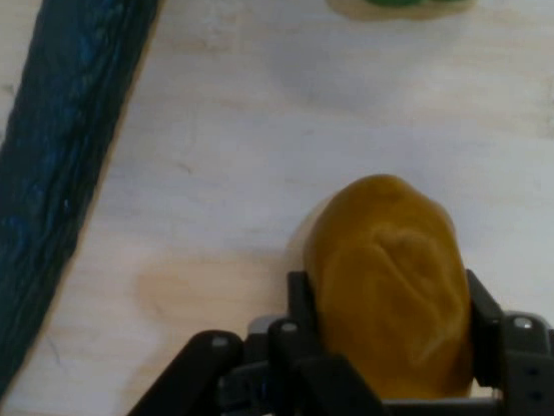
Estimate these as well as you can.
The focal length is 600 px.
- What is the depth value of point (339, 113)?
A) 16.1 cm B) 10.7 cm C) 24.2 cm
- C)
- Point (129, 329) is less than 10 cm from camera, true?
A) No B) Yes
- A)
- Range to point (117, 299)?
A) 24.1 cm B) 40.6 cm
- A)
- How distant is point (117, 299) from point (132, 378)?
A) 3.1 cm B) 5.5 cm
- A)
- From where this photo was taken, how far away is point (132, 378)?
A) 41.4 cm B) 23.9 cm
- B)
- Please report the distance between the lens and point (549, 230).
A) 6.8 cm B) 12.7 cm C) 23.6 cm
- C)
